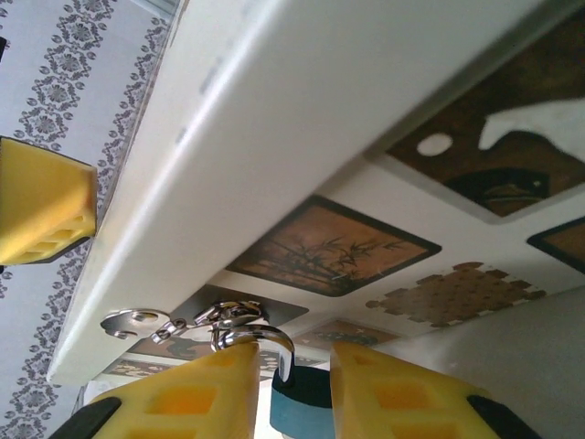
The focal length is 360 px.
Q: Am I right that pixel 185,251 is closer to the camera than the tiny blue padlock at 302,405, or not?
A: Yes
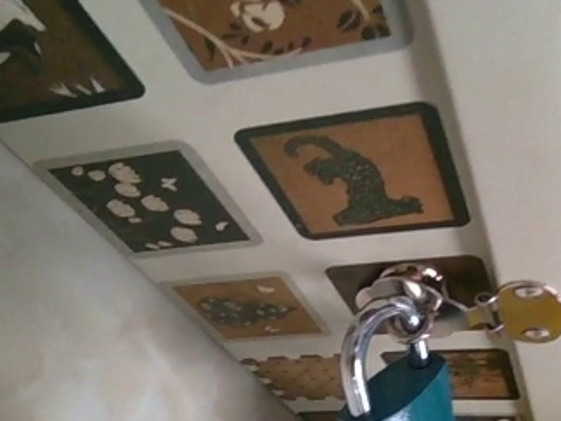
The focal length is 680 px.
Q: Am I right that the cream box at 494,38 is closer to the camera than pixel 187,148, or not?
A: Yes
